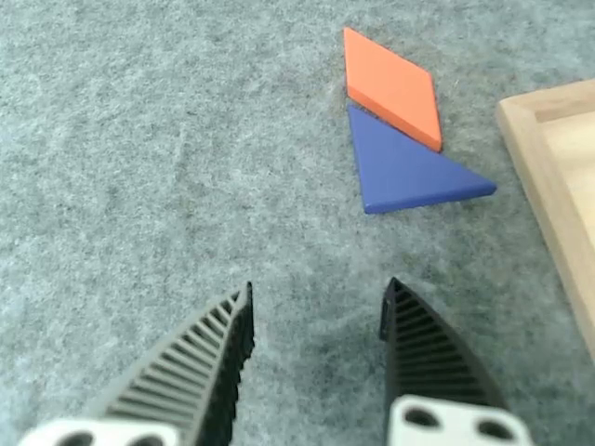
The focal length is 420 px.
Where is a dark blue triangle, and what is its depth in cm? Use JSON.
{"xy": [403, 176], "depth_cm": 16.1}
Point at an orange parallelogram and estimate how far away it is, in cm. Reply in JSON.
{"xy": [387, 84], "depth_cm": 17.6}
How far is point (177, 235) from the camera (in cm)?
18.0
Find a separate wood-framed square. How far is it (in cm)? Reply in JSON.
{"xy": [564, 216], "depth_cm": 14.7}
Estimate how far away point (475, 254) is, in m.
0.16
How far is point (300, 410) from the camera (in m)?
0.15
